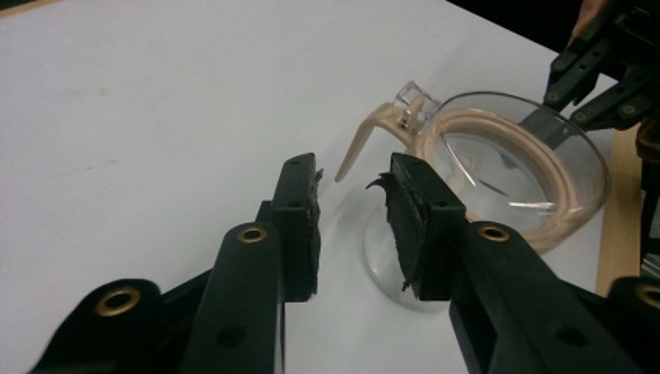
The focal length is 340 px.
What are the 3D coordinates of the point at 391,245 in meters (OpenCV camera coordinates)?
(0.042, 0.039, 0.229)

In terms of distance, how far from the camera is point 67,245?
0.612ft

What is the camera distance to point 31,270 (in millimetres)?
176

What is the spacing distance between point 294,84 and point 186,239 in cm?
17.1

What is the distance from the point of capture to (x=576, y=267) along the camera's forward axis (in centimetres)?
25.1

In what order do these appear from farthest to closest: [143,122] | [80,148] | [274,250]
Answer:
1. [143,122]
2. [80,148]
3. [274,250]

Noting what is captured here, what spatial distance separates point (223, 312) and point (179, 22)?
35.3cm

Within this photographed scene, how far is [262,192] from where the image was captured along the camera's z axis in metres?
0.233

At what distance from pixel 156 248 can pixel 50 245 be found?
54 millimetres

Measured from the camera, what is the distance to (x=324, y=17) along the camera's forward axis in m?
0.390

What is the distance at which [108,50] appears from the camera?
0.930 ft

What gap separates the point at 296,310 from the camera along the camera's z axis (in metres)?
0.192

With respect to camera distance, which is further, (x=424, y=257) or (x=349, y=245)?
(x=349, y=245)

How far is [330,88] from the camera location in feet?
1.034

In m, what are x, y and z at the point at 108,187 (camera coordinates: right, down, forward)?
(-0.140, 0.000, 0.211)

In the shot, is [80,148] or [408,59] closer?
[80,148]

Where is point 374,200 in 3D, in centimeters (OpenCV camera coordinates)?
(3.2, 1.0, 25.0)

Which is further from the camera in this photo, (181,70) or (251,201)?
(181,70)

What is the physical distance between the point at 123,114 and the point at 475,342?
0.269 m

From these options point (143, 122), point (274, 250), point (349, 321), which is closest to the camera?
point (274, 250)

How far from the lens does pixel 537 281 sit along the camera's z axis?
0.060 metres

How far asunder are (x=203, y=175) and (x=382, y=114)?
13.2cm

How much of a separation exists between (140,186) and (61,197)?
4.3 centimetres
